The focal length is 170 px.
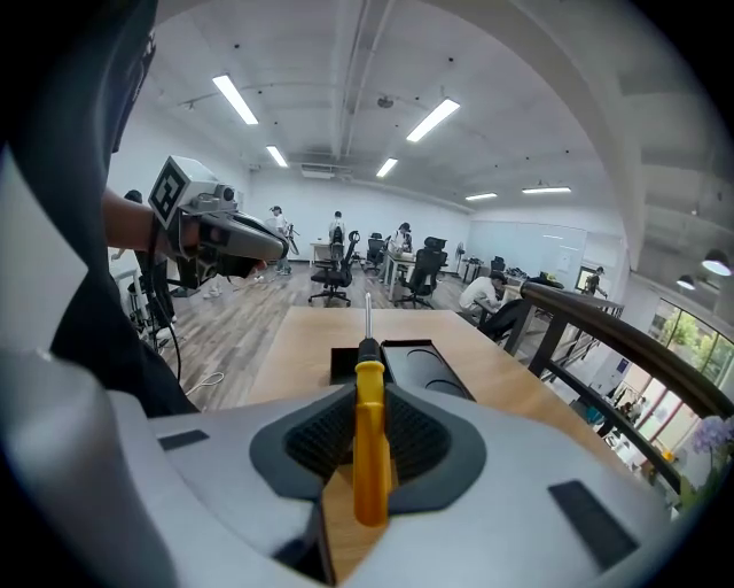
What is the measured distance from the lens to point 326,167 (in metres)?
4.08

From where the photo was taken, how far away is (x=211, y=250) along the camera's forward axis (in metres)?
0.17

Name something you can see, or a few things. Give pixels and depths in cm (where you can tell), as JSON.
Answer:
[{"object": "container", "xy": [401, 369], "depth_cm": 34.9}, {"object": "screwdriver", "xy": [368, 426]}]

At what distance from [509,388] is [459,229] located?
6.44 m

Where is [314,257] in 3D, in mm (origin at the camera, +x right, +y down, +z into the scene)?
(-1642, -1190, 4972)

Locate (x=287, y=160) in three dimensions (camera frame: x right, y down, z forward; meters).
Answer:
(-2.270, -3.785, 3.767)

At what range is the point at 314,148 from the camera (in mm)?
3557

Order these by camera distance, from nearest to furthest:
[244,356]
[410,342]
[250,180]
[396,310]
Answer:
1. [410,342]
2. [396,310]
3. [244,356]
4. [250,180]

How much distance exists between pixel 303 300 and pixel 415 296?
73.69 inches

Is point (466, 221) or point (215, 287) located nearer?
point (215, 287)

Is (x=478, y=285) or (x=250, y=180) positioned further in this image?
(x=250, y=180)

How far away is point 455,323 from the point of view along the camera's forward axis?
74.3 centimetres

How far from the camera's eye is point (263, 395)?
0.30m

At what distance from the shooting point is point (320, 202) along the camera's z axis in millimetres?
4642

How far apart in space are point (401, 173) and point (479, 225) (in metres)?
3.19

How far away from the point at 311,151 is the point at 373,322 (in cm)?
522.5

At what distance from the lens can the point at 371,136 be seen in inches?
121.52

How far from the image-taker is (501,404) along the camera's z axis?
326mm
